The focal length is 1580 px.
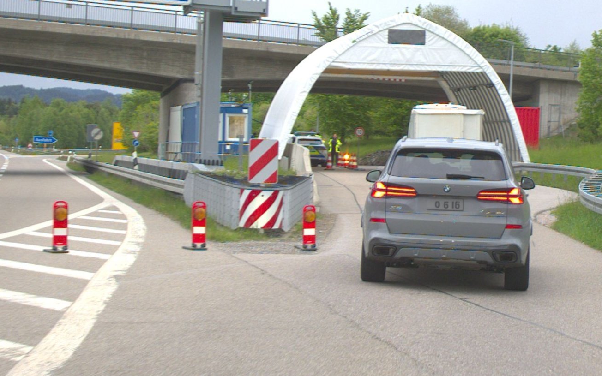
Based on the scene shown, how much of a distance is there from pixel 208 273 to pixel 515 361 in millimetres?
7732

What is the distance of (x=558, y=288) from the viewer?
757 inches

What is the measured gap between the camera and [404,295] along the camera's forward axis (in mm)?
17141

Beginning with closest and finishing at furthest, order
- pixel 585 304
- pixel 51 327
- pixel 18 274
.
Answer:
pixel 51 327 → pixel 585 304 → pixel 18 274

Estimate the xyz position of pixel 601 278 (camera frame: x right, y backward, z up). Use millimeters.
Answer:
(3952, -20697, -1182)

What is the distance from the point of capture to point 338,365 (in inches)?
442

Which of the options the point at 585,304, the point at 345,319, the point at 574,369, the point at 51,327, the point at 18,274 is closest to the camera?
the point at 574,369

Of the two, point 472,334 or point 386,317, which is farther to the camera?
point 386,317

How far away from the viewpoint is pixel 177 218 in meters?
33.3

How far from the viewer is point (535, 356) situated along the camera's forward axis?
12.2 metres

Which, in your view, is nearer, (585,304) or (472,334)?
(472,334)

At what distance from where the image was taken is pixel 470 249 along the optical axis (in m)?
17.3

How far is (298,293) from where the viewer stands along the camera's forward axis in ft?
55.2

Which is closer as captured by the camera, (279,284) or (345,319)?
(345,319)

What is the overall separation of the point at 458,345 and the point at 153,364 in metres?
2.75

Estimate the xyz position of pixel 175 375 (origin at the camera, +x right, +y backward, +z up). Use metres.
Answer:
(-0.84, -10.57, -1.24)

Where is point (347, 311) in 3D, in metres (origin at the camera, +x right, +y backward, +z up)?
(0.45, -15.20, -1.17)

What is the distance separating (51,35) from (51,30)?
65.5 inches

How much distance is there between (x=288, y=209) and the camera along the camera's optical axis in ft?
90.2

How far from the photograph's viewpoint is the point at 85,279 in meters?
18.0

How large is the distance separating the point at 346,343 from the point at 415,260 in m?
4.92

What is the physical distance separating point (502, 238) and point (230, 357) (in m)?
6.59

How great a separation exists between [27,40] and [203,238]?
53.5 m
